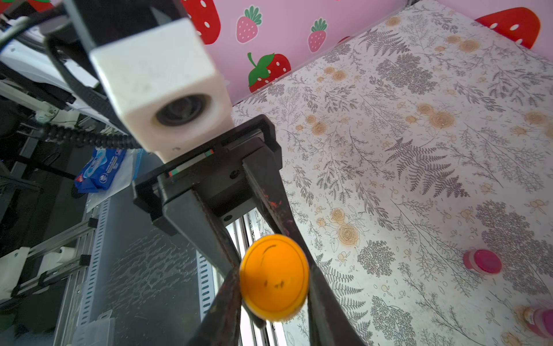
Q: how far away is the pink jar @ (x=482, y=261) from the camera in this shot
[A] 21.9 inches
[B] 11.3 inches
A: B
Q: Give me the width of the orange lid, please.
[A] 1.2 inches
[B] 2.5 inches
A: A
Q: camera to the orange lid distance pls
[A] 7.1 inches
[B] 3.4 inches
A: B
